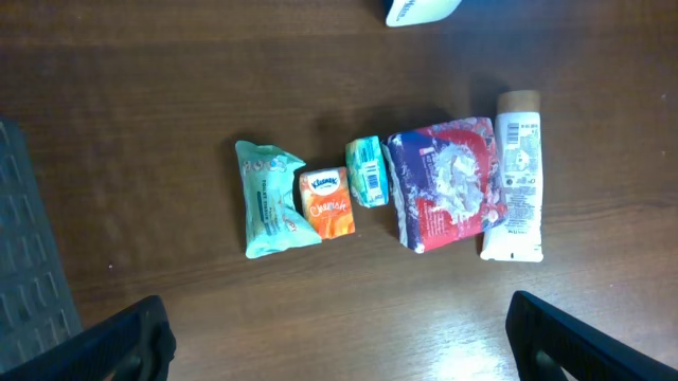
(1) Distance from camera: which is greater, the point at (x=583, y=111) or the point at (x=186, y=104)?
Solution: The point at (x=583, y=111).
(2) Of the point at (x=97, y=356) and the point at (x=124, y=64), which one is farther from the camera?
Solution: The point at (x=124, y=64).
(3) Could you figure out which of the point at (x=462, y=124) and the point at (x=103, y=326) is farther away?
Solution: The point at (x=462, y=124).
